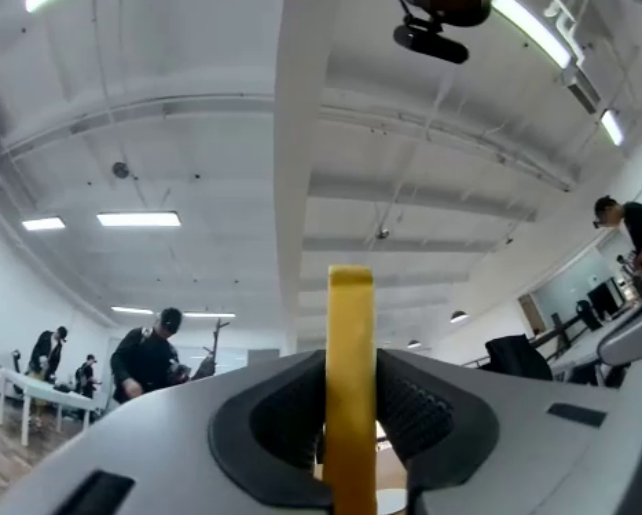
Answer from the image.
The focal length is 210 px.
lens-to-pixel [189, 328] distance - 532 cm
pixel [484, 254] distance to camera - 529 cm
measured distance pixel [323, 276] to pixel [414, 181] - 321 cm
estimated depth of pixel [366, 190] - 313 cm
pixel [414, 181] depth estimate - 302 cm
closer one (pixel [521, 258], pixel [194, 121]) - pixel [194, 121]
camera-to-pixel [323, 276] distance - 532 cm
